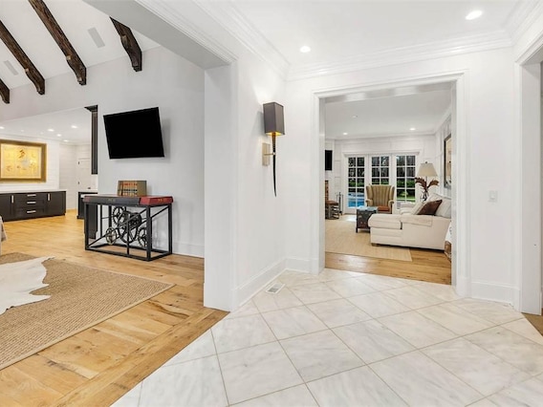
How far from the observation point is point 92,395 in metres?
1.50

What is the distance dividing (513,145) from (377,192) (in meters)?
5.96

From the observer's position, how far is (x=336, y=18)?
7.96ft

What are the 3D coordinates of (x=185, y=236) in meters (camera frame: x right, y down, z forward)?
(-1.32, 0.51, 4.40)

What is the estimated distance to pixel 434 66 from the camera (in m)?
2.80

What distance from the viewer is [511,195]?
2.50 meters

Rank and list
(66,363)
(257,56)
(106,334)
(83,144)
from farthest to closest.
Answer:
(83,144), (257,56), (106,334), (66,363)

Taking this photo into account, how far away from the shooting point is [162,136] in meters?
4.45

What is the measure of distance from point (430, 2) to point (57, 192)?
1038cm

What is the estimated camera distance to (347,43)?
2.82 meters

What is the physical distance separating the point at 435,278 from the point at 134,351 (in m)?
3.15

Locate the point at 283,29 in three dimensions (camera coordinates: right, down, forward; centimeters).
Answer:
(11, -162, 260)

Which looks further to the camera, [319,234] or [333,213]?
[333,213]

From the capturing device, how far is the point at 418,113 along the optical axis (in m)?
6.25

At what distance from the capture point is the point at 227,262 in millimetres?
2474

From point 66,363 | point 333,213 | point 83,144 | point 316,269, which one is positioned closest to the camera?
point 66,363

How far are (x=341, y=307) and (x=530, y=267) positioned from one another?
1.65m

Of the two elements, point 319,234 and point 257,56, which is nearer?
point 257,56

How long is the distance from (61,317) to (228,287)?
1378 millimetres

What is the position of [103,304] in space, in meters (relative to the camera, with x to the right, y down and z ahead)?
(-1.54, 0.93, 2.63)

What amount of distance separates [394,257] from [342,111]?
3441 mm

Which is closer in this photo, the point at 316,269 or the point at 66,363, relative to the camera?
the point at 66,363

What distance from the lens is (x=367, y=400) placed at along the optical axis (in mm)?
1413
